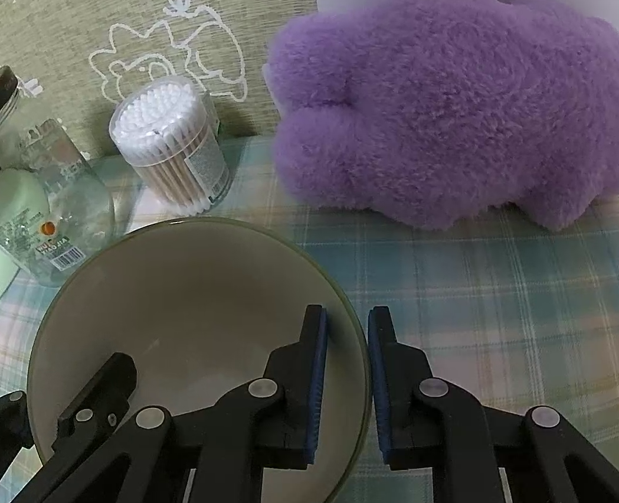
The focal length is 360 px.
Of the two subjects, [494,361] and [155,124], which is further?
[155,124]

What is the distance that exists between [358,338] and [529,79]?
0.132 metres

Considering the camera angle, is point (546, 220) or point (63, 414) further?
point (546, 220)

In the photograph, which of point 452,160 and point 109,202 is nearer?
point 452,160

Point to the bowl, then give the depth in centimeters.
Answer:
(183, 294), 16.7 centimeters

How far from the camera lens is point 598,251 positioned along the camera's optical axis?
0.169 metres

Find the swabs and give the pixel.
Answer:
[172, 146]

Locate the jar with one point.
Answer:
(11, 188)

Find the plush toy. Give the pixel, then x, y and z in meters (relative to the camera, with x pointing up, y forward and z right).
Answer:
(454, 104), at (0.064, 0.141, 0.063)

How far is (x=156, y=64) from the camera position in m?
0.220

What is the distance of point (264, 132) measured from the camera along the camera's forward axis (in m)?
0.274

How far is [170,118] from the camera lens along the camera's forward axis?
0.177m

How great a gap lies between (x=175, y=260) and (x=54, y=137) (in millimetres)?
121

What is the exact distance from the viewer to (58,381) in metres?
0.117

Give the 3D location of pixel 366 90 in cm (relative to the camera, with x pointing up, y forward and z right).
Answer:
(7.9, 16.5, 2.7)

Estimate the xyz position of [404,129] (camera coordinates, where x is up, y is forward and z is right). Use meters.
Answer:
(0.057, 0.158, 0.044)

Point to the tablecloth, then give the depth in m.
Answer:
(496, 323), 0.165 m

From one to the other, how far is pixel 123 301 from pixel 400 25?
0.596 ft

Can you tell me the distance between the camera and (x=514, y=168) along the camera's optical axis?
0.152 m

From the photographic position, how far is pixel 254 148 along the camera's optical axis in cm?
25.4

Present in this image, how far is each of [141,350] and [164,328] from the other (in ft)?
0.055

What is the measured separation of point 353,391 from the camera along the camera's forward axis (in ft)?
0.345
